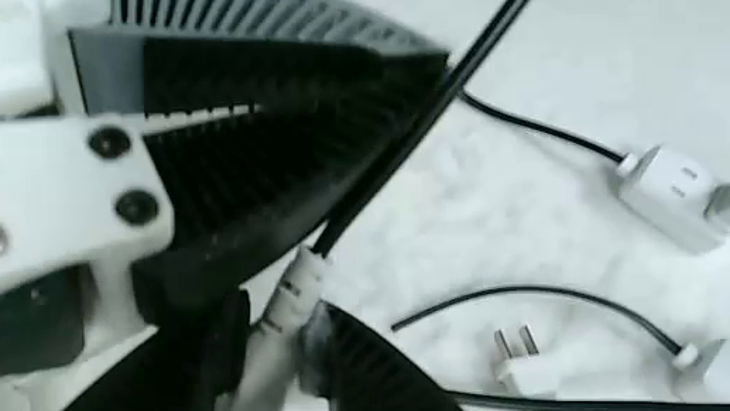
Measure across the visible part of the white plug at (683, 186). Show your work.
Physical size ≈ 3.5 cm
Opposite edges: (662, 230), (696, 162)
Size in the image = sqrt((696 - 662)^2 + (230 - 162)^2) = 76 px
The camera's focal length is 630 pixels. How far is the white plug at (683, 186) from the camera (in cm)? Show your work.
Depth = focal length * physical size / size in the image = 630 * 3.5 / 76 = 29.0 cm
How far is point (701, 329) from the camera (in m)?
0.281
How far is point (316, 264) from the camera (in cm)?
12.8
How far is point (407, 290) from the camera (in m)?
0.290
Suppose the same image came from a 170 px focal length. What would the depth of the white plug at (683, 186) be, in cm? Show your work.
Depth = focal length * physical size / size in the image = 170 * 3.5 / 76 = 7.8 cm
